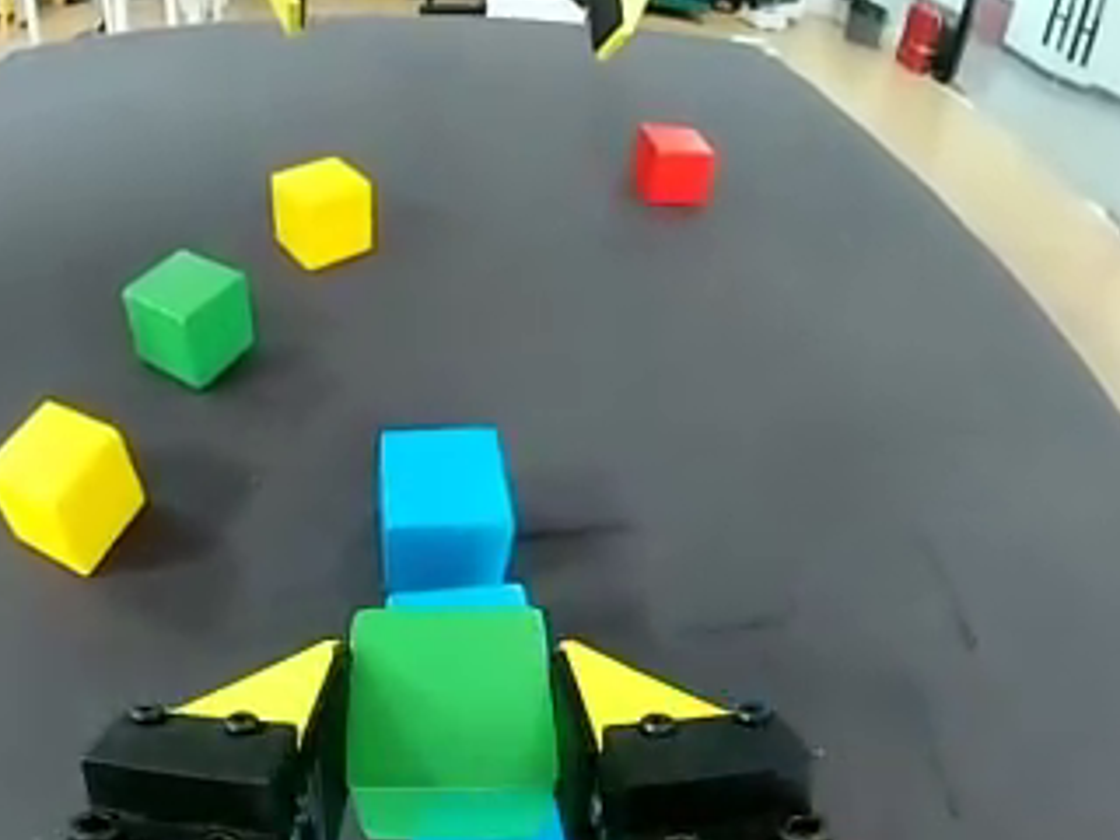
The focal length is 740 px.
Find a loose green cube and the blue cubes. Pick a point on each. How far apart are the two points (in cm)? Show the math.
Loose green cube: at (194, 313), depth ≈ 21.6 cm
Blue cubes: at (446, 502), depth ≈ 17.1 cm
Gap in the image plane ≈ 9.3 cm
Depth gap = 21.6 - 17.1 = 4.5 cm
Straight-line distance = √(gap in the image plane² + depth gap²) = √(9.3² + 4.5²) = 10.3 cm
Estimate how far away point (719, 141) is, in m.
0.409
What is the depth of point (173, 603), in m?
0.175
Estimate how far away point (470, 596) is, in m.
0.153
